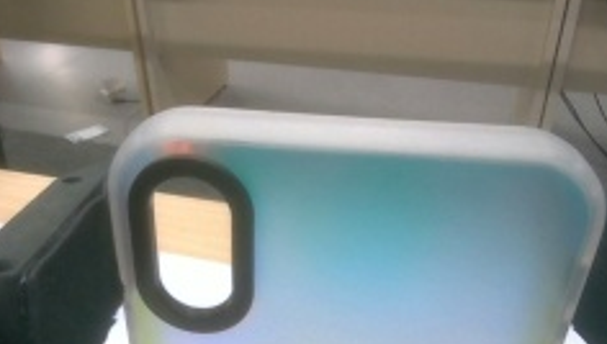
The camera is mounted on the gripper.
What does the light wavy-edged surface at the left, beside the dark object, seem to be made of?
Light-coloured wood
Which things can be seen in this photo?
A phone case, a dark object at the left, a light wood surface, beige panels and some thin dark cables.
depth check: the spot at pixel [222, 142] beyond the spot at pixel [6, 183]?
No.
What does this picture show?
A blurry close-up of an empty, frosted phone case with a bluish-green sheen, held up in front of a beige panelled background.
Let me know the depth of the translucent phone case at pixel [358, 296].
7.8 cm.
